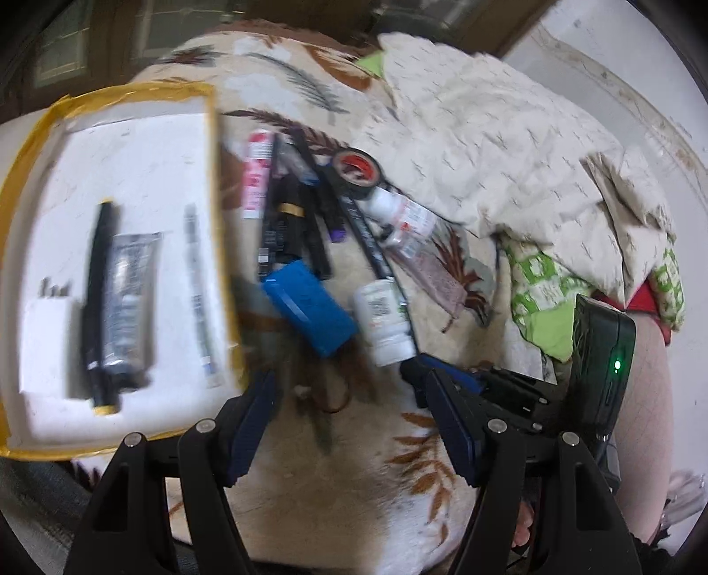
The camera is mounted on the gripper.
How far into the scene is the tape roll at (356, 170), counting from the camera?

9.8 inches

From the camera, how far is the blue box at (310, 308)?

6.8 inches

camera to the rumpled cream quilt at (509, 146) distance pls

10.8 inches

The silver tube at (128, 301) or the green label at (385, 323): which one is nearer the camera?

the silver tube

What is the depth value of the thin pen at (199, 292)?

6.0 inches

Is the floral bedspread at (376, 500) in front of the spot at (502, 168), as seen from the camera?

yes

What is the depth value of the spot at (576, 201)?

9.4 inches

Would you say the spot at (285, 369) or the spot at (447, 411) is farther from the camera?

the spot at (285, 369)

